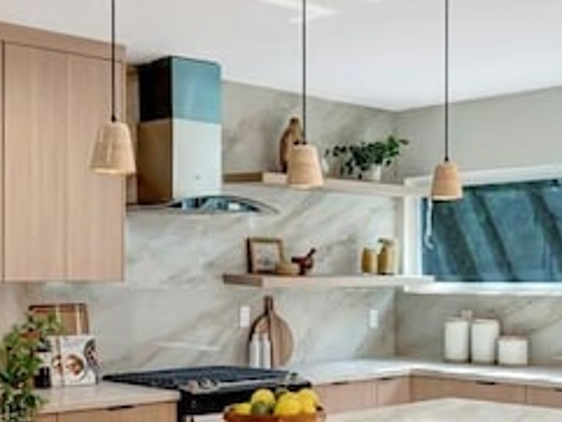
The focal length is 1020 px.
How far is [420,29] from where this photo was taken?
4.34 m

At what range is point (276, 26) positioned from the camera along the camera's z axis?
4310 mm

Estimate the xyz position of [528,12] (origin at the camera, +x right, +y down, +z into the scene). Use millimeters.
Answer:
(978, -781, 4098)

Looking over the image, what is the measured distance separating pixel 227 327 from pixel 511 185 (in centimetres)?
192

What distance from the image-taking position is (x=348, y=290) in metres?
6.22

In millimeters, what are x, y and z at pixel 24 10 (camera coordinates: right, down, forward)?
(-1017, -792, 4082)

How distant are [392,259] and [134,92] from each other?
200 cm

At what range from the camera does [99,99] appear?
15.1 feet

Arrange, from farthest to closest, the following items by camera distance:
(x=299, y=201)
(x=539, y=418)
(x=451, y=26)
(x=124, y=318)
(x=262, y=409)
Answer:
(x=299, y=201) → (x=124, y=318) → (x=451, y=26) → (x=539, y=418) → (x=262, y=409)

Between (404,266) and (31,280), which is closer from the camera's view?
(31,280)

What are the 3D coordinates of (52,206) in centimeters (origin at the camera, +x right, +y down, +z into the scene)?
(-99, -2, 442)

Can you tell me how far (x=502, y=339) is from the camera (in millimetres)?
5799

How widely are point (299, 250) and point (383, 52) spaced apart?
1.54m

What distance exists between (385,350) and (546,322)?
44.5 inches

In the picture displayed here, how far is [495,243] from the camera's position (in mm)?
6152

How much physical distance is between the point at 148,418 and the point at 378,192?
2111 millimetres

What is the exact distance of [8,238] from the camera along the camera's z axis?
14.0ft

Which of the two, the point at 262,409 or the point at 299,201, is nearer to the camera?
the point at 262,409

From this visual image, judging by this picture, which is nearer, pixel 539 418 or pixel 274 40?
pixel 539 418

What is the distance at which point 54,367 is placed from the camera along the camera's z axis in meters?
4.64

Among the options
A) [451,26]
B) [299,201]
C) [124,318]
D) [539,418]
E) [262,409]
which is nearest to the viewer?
[262,409]

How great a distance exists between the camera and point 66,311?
4830 millimetres

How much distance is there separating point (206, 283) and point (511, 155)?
1926 mm
